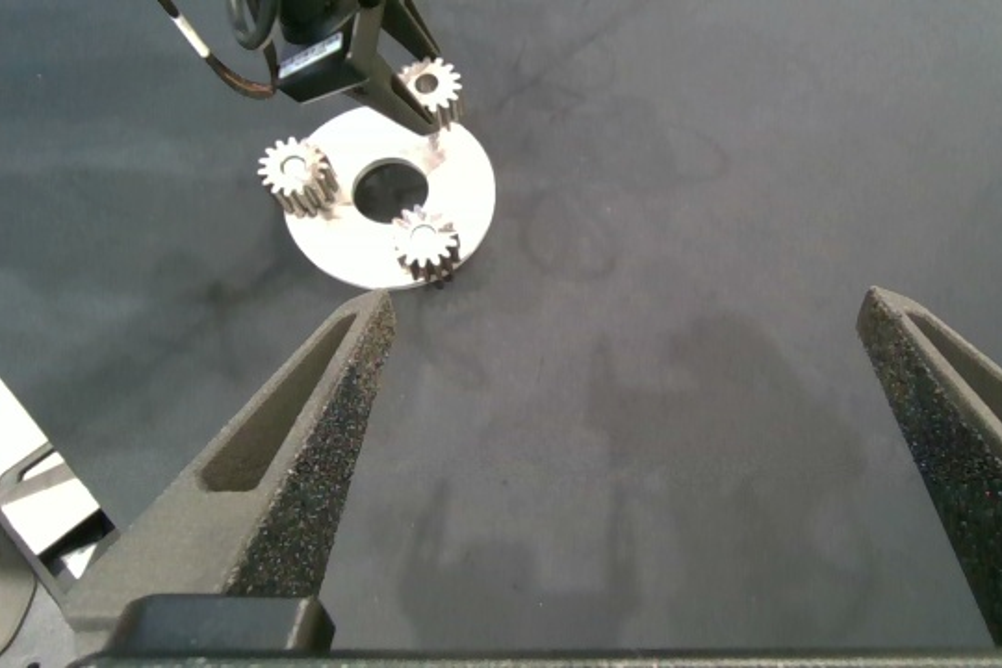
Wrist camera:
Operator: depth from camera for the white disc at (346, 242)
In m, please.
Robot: Approx. 0.39 m.
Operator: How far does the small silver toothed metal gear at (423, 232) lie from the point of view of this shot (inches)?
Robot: Approx. 15 in.
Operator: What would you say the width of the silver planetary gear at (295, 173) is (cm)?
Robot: Approx. 4 cm.
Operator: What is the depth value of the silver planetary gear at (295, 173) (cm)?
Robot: Approx. 38 cm.
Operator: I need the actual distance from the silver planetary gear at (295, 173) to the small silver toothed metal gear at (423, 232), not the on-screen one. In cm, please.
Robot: Approx. 9 cm.
